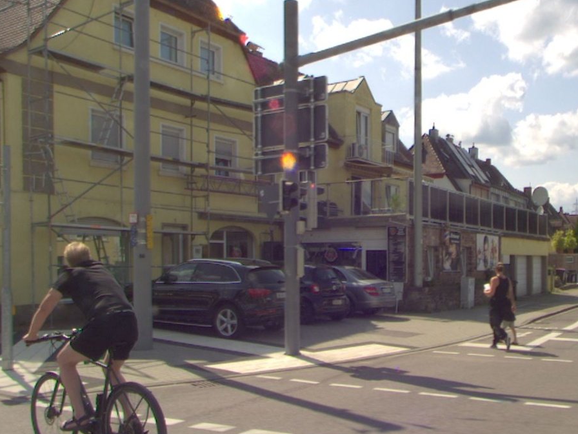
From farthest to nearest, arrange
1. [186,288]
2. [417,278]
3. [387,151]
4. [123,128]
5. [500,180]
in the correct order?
[500,180] > [387,151] > [417,278] > [123,128] > [186,288]

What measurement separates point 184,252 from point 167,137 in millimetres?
3402

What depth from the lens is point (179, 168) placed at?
66.8ft

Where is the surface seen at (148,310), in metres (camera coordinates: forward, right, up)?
(4.84, -1.05, -0.68)

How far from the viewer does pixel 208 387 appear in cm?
895

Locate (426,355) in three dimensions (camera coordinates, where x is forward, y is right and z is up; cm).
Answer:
(1171, 263, -253)

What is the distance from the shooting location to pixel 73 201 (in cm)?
1712

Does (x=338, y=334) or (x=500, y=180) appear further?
(x=500, y=180)

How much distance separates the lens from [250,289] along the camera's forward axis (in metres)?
13.5

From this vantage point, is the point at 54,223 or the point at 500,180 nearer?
the point at 54,223

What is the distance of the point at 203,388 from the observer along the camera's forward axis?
8932 millimetres

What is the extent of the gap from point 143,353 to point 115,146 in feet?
47.5

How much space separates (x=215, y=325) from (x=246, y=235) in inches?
548

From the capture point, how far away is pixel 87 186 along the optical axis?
694 inches

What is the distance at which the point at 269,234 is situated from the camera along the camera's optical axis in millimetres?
23279

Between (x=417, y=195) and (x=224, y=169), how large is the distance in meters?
6.31

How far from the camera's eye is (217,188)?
21.4 metres

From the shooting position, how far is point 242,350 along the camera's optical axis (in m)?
12.2

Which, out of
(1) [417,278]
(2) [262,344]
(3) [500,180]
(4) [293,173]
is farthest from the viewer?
(3) [500,180]

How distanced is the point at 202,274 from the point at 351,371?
5635 mm

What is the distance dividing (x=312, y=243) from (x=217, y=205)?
398 centimetres

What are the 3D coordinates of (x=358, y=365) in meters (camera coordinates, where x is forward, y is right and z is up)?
(10.73, 1.22, -2.46)

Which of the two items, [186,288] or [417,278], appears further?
[417,278]
